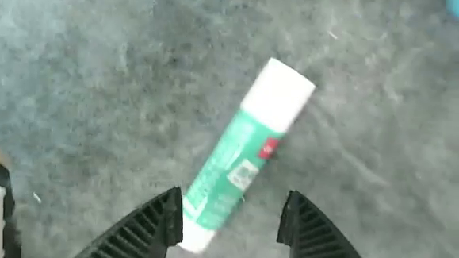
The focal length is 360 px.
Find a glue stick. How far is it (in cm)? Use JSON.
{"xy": [244, 157], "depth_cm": 13.7}
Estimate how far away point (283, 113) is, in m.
0.132
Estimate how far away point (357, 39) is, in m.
0.140
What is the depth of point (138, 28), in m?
0.148
